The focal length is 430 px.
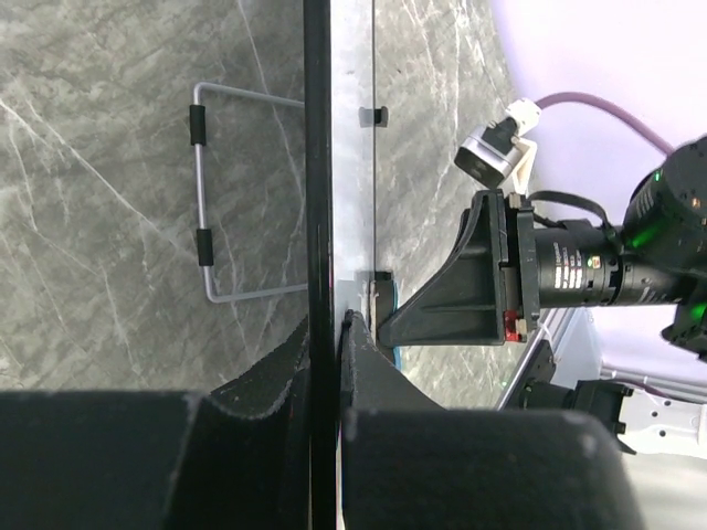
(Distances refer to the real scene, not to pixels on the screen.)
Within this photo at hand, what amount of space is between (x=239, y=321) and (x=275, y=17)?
241mm

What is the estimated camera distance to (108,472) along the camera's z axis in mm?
30

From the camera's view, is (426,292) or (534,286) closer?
(534,286)

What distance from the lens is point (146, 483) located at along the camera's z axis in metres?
0.030

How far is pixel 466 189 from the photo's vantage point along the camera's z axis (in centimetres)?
53.0

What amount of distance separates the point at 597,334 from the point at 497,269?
71.6 centimetres

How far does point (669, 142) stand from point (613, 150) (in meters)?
0.068

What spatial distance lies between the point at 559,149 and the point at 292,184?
1.655 ft

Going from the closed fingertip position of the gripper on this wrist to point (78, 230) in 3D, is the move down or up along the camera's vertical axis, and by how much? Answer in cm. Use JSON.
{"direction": "up", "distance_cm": 4.0}

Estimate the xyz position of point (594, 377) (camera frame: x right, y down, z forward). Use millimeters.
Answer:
(490, 220, 864)

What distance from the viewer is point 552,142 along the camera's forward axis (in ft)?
2.203

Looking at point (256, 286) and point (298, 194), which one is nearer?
point (256, 286)

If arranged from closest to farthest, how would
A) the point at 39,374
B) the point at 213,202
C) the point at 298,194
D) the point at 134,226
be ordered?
the point at 39,374 → the point at 134,226 → the point at 213,202 → the point at 298,194

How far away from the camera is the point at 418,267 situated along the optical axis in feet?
1.544

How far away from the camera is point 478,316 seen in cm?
28.3

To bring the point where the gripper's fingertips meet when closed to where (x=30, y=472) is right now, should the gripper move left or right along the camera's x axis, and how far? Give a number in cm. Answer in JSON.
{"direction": "left", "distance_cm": 1.7}

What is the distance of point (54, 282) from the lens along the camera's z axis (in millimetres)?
247

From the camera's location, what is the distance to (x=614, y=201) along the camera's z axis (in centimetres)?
67.3

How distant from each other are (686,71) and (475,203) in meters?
0.446

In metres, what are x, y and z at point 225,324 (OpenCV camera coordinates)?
(-0.093, 0.042, 0.321)

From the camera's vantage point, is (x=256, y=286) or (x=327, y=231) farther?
(x=256, y=286)

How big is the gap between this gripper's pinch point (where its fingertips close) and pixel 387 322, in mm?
149

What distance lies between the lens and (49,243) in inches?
9.63

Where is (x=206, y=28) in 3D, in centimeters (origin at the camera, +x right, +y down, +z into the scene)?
(-10.3, -16.9, 30.1)

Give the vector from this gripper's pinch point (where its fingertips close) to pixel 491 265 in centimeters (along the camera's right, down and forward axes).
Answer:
(9.5, -1.9, 12.8)

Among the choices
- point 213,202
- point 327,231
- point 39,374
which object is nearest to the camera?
point 327,231

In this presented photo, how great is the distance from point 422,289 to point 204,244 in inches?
6.07
